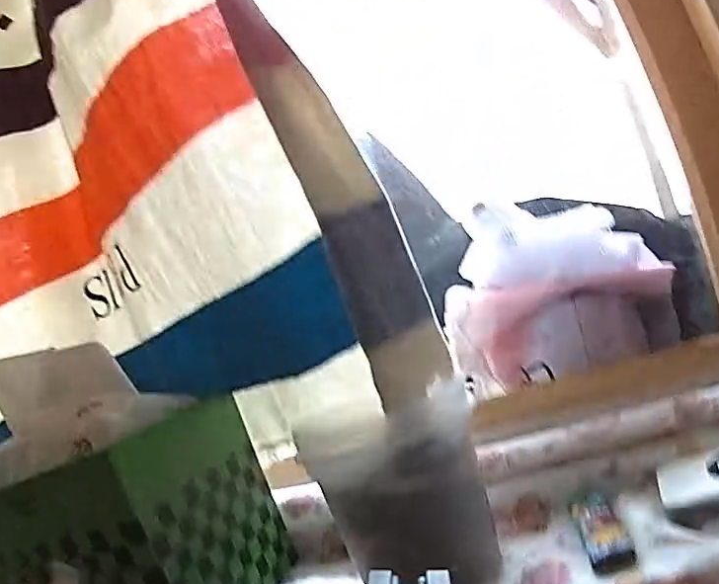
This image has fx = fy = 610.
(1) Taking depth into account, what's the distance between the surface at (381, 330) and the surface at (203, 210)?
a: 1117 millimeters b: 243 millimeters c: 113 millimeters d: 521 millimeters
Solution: c: 113 millimeters
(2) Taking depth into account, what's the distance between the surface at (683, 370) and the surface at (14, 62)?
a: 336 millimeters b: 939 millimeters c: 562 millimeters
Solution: c: 562 millimeters
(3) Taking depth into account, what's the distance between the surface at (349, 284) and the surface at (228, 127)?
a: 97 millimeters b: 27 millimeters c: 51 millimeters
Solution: a: 97 millimeters
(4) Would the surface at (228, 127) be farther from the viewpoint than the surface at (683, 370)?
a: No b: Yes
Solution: a: No
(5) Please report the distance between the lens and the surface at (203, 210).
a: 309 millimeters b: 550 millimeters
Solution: a: 309 millimeters
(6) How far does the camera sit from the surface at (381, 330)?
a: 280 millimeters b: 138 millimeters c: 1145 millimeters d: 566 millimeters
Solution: a: 280 millimeters
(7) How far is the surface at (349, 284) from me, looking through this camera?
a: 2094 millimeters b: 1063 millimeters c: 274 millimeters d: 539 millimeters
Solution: c: 274 millimeters
